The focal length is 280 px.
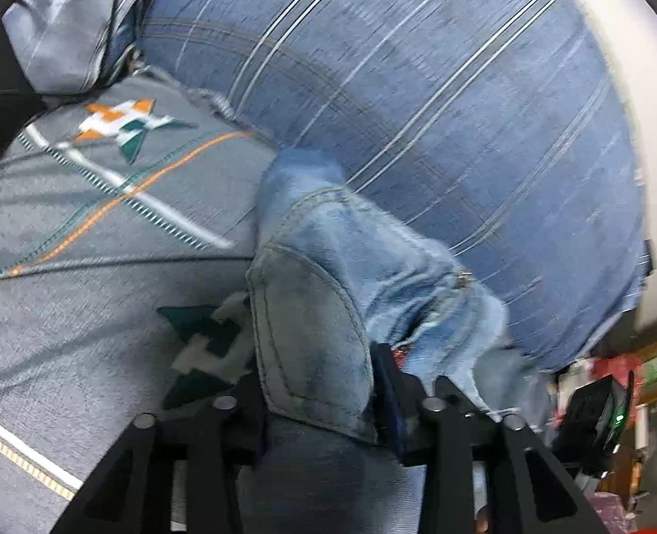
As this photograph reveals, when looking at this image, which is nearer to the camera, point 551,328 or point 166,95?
point 166,95

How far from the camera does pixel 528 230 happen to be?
0.991 ft

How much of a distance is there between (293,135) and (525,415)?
1.998 ft

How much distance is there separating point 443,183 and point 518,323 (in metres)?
0.33

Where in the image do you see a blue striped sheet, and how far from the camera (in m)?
(423,92), 0.211 m

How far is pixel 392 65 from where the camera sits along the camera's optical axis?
19.6 centimetres

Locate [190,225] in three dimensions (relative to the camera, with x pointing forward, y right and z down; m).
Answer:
(0.162, -0.089, -0.027)

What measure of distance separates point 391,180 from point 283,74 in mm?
149

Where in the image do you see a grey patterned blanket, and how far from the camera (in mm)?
[106, 251], 121 mm

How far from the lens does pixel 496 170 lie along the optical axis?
0.838 feet

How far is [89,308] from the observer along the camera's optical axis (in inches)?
4.08

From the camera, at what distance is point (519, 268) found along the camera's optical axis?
0.34 m

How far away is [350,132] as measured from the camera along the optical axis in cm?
24.1

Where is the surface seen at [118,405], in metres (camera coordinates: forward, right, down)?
(0.093, -0.101, 0.065)

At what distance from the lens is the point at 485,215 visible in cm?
29.2

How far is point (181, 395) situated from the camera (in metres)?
0.12

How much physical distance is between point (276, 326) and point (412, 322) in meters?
0.08

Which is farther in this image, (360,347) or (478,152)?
(478,152)

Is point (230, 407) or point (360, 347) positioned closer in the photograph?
point (230, 407)
